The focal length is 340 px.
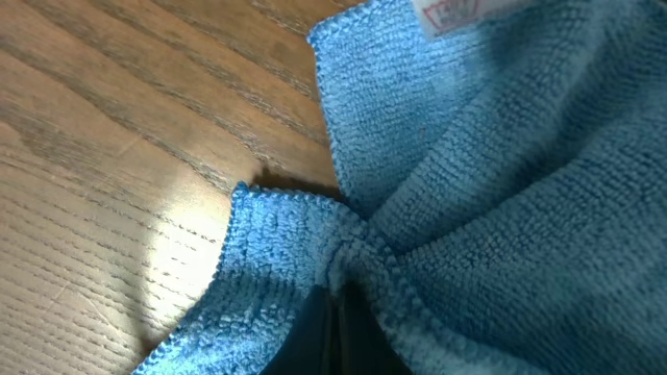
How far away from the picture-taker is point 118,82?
98mm

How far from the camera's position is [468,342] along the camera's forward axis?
0.299ft

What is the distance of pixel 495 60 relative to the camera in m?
0.091

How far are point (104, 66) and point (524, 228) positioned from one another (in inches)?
4.96

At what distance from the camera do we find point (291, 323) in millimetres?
94

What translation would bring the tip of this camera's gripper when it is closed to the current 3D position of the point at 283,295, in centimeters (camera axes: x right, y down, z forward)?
(-1.3, -0.3, 0.2)

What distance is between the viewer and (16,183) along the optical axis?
0.103 m

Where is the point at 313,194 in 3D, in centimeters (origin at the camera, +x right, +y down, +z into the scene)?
(-0.5, 0.2, 10.0)

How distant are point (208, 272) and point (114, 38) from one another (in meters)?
0.074

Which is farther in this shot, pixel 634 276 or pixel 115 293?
pixel 115 293

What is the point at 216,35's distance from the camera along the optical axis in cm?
9.6

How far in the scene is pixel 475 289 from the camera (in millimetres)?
91

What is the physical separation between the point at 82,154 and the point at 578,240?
5.59 inches

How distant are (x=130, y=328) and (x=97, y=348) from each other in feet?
0.046

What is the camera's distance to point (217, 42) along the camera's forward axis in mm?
96

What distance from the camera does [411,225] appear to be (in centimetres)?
9.4

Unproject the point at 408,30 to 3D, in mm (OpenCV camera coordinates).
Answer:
(21, -43, 92)

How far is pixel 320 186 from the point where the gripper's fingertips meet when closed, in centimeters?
3.5

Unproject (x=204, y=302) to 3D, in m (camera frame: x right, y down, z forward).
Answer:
(-0.039, 0.036, 0.104)

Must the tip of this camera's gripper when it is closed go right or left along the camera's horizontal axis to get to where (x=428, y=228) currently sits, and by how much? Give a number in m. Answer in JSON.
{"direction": "right", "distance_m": 0.027}

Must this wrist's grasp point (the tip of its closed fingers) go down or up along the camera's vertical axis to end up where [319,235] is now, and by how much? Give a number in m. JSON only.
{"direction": "up", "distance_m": 0.021}

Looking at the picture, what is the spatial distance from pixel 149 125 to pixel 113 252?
1.66 inches

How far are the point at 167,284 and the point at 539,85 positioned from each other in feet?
0.400
